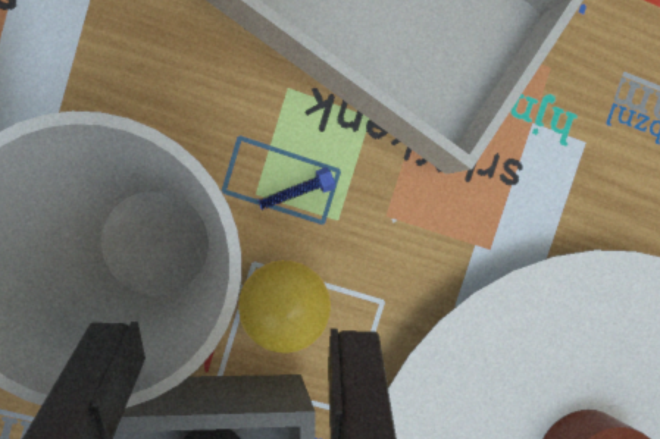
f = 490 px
Prompt: Is the plate at (601, 358) located at the right of the gripper, in this picture?
Response: yes

Prompt: Camera view: the cup at (81, 251) left or right of the gripper?
Response: left

Prompt: The tray at (200, 404), left of the hand or right of it?
Response: left

